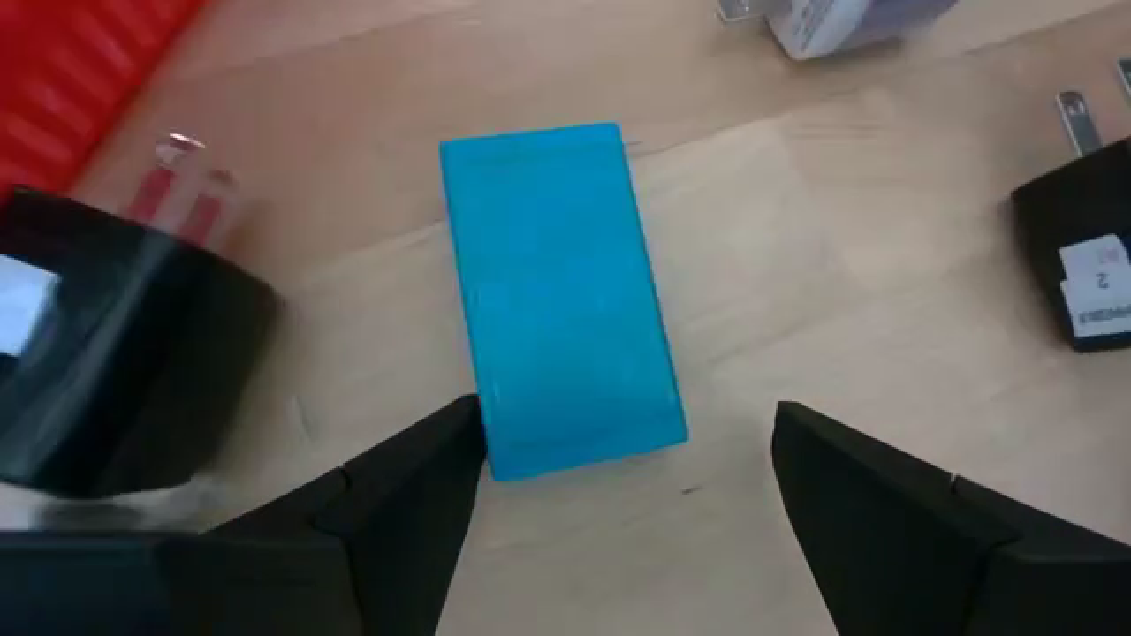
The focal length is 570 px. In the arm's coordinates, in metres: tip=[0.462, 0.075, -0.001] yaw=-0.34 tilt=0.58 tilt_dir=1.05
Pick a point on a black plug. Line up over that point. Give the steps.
Black plug: pixel (1082, 260)
Going straight down, the gripper lands at: (623, 424)
Offset right in the image ≈ 0.098 m
Offset up in the image ≈ 0.034 m
Image right, in the arm's axes = (cos(yaw), sin(yaw)) = (cos(-0.34), sin(-0.34)) = (0.943, -0.333)
Image up, in the arm's axes = (-sin(yaw), cos(yaw)) = (0.333, 0.943)
Move = offset right × image right + offset up × image up = 0.098 × (0.943, -0.333) + 0.034 × (0.333, 0.943) = (0.104, -0.001) m
New position = tip + move = (0.462, 0.075) + (0.104, -0.001) = (0.566, 0.074) m
Distance to move = √(0.104² + (-0.001)²) = 0.104 m
Lined up before moving (within 0.02 m)? 0.104 ≥ 0.02, so no
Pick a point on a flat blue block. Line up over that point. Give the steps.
Flat blue block: pixel (564, 294)
Going straight down, the gripper lands at: (623, 424)
Offset right in the image ≈ -0.012 m
Offset up in the image ≈ 0.022 m
Image right, in the arm's axes = (cos(yaw), sin(yaw)) = (cos(-0.34), sin(-0.34)) = (0.943, -0.333)
Image up, in the arm's axes = (-sin(yaw), cos(yaw)) = (0.333, 0.943)
Move = offset right × image right + offset up × image up = -0.012 × (0.943, -0.333) + 0.022 × (0.333, 0.943) = (-0.004, 0.025) m
New position = tip + move = (0.462, 0.075) + (-0.004, 0.025) = (0.458, 0.100) m
Distance to move = √((-0.004)² + 0.025²) = 0.025 m
Lined up before moving (within 0.02 m)? 0.025 ≥ 0.02, so no
